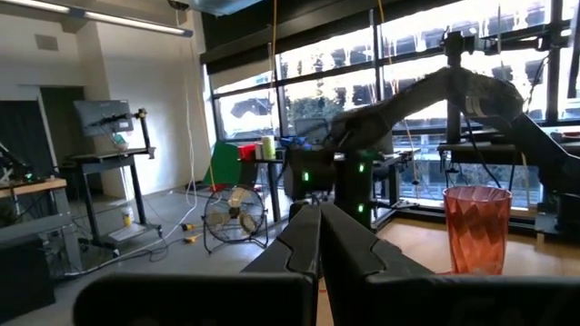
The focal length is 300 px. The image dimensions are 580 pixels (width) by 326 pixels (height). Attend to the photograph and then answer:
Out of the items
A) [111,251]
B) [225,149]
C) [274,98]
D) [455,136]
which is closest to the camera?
[455,136]

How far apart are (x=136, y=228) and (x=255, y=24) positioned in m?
3.024

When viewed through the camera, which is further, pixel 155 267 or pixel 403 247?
pixel 155 267

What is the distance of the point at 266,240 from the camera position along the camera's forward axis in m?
2.599

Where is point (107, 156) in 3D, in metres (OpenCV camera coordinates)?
(-1.647, -0.057, 2.652)

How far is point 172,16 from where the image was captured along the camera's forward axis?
14.505 ft

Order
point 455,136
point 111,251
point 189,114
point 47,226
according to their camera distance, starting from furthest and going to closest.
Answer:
point 189,114
point 111,251
point 47,226
point 455,136

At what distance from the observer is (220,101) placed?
4.848m

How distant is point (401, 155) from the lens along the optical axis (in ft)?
6.958

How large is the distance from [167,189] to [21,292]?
2.772 m

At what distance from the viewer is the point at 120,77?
4.118 metres

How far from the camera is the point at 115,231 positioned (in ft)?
9.482

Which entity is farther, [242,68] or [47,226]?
[242,68]

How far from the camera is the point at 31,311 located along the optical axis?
77.15 inches

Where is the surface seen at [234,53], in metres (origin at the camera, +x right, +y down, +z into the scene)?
(-0.834, -1.636, 4.388)

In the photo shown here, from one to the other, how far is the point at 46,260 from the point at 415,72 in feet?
11.733

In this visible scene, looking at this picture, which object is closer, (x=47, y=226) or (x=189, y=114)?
(x=47, y=226)

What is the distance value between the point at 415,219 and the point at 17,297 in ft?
8.313

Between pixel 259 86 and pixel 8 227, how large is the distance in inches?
123.65

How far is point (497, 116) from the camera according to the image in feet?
1.563

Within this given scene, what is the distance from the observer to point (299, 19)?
3.539 meters

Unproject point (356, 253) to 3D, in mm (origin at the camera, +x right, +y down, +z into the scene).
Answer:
(15, 20, 65)

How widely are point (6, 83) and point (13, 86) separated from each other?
6.2 cm
